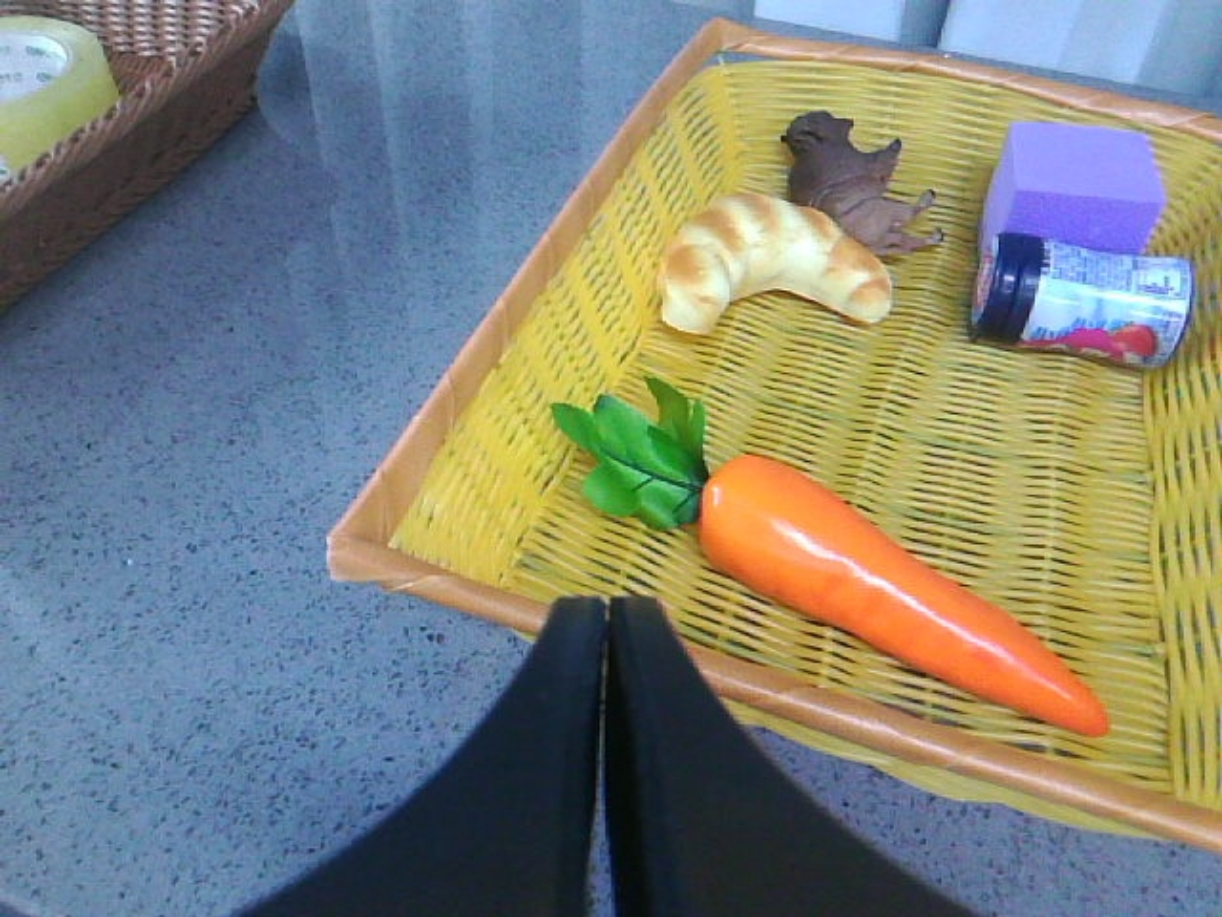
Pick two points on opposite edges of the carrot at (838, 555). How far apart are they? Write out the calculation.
Real size ≈ 19.0 cm
Opposite edges: (555, 405), (1089, 689)
Apparent size = sqrt((1089 - 555)^2 + (689 - 405)^2) = 605 px
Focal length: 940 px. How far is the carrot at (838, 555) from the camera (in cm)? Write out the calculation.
Depth = focal length * real size / apparent size = 940 * 19.0 / 605 = 29.5 cm
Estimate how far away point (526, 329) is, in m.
0.332
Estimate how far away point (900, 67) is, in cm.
48.4
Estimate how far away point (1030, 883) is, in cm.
27.7
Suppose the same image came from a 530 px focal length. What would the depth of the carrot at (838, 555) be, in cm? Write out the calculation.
Depth = focal length * real size / apparent size = 530 * 19.0 / 605 = 16.6 cm
